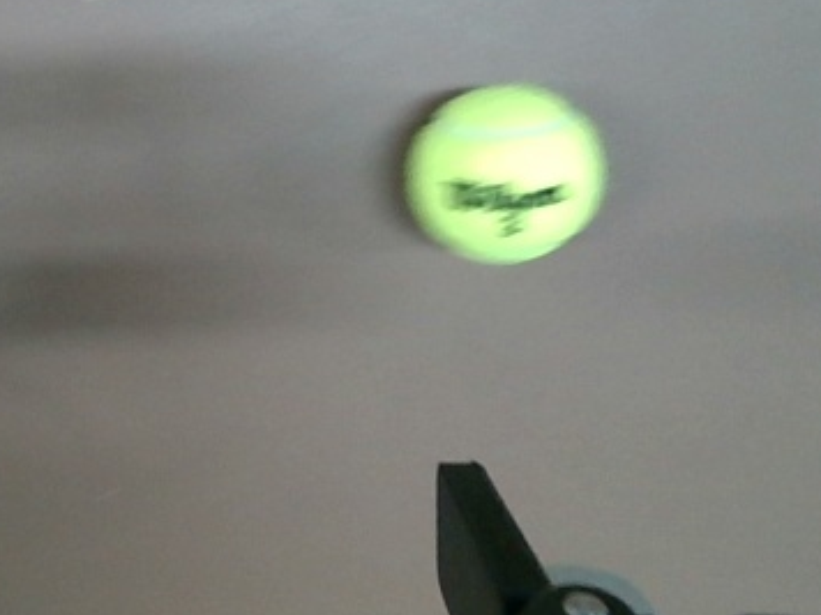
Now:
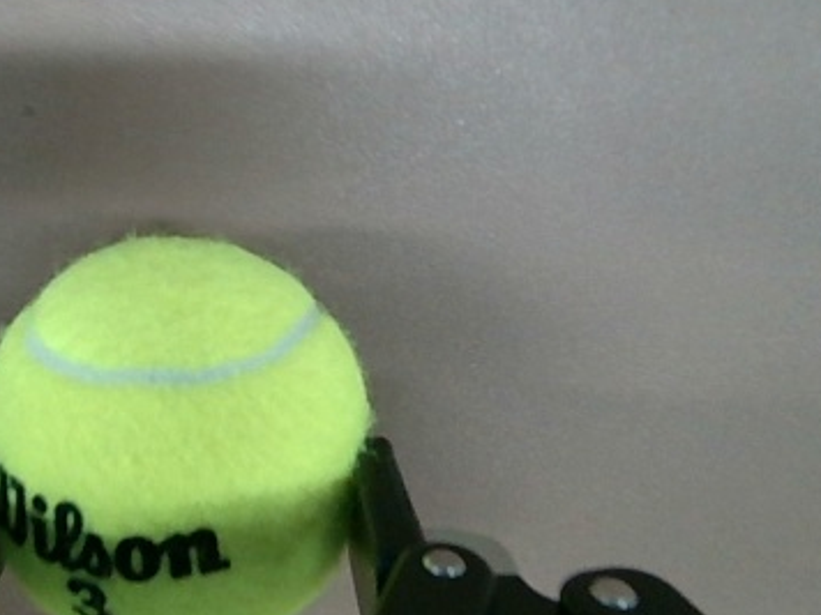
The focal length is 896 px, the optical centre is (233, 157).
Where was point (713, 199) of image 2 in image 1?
[711, 53]
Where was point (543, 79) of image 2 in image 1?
[619, 0]
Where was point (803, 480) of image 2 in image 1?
[769, 196]
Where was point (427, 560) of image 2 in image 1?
on the gripper
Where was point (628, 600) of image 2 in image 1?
on the gripper
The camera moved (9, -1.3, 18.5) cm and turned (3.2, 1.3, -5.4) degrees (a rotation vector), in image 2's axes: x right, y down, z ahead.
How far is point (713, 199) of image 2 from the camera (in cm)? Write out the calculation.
Same point in image 1: (711, 53)
Lens distortion: small
Without the rotation = (711, 53) rotated by (-3.2, -1.3, 5.4) degrees = (689, 148)
Parallax in y = 148 - 199 = -51 px
Pixels from centre = 148 - 157 = -9 px
Depth = (focal length * move down - pixels from centre * move ahead) / parallax = (896 * (-1.3) - (-9) * 18.5) / (-51) = (-1164.8 - (-166.5)) / (-51) = -998.3 / (-51) = 19.6 cm
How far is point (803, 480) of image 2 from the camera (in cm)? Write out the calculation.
Same point in image 1: (769, 196)
Lens distortion: small
Without the rotation = (769, 196) rotated by (-3.2, -1.3, 5.4) degrees = (736, 294)
Parallax in y = 294 - 480 = -186 px
Pixels from centre = 294 - 157 = 137 px
Depth = (focal length * move down - pixels from centre * move ahead) / parallax = (896 * (-1.3) - 137 * 18.5) / (-186) = (-1164.8 - 2534.5) / (-186) = -3699.3 / (-186) = 19.9 cm
